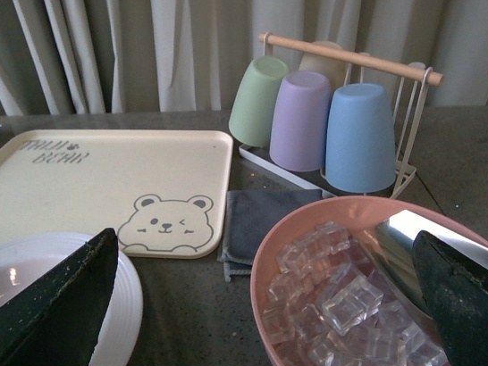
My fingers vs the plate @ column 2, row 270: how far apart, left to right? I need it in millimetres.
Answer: Roughly 242 mm to the left.
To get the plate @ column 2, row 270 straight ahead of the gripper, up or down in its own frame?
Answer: Move down.
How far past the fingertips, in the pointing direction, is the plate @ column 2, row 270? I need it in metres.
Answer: Around 0.173 m forward.
